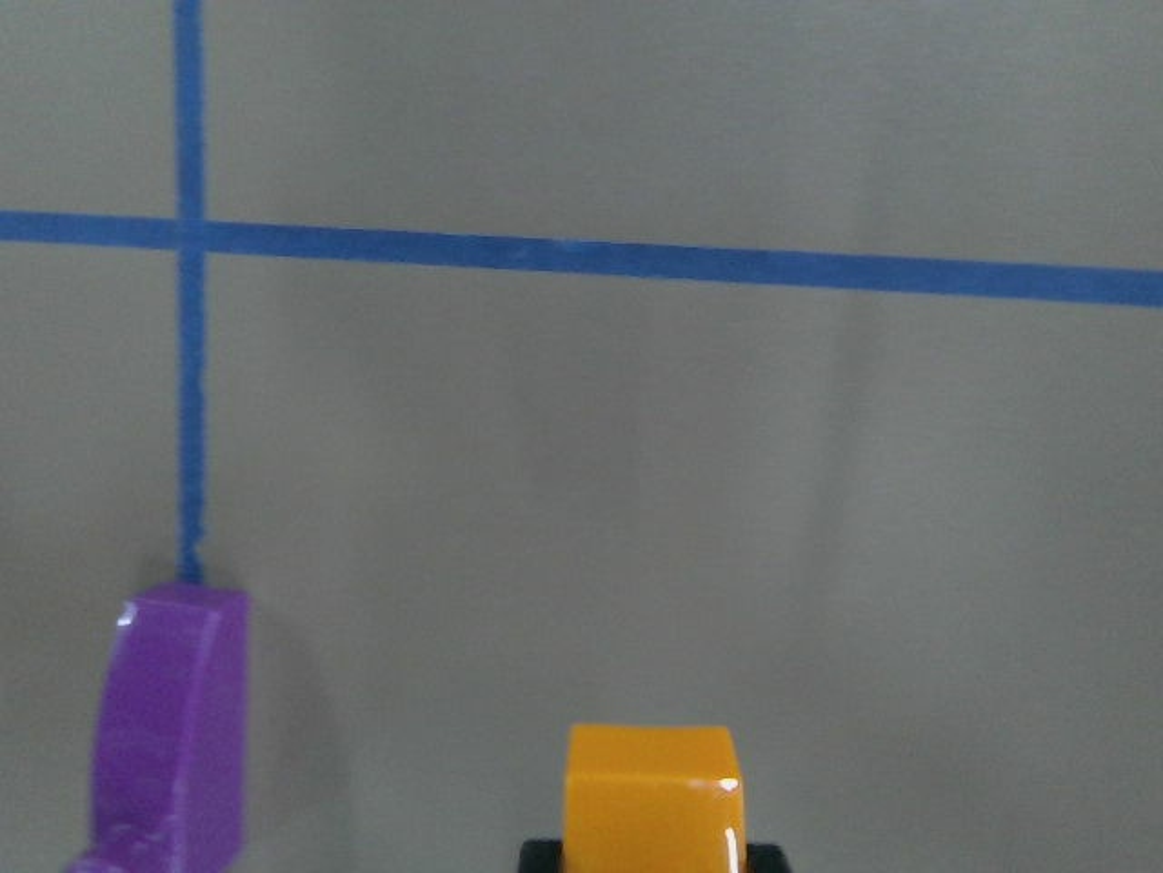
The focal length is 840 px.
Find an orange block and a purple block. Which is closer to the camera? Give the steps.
Orange block: at (651, 792), depth ≈ 14.1 cm
Purple block: at (171, 728), depth ≈ 25.3 cm
Comparison: 14.1 < 25.3
Closer to the camera: orange block
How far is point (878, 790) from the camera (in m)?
0.257
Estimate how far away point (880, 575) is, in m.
0.250
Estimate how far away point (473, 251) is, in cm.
25.8
